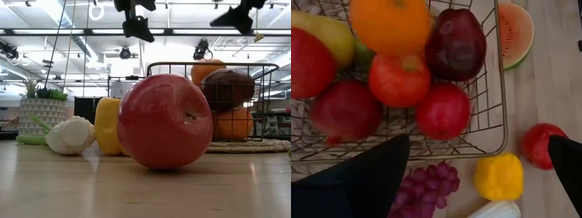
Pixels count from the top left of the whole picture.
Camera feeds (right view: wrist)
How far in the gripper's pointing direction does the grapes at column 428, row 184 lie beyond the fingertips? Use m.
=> Around 0.12m forward.
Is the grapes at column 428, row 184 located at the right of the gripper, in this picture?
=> Nope
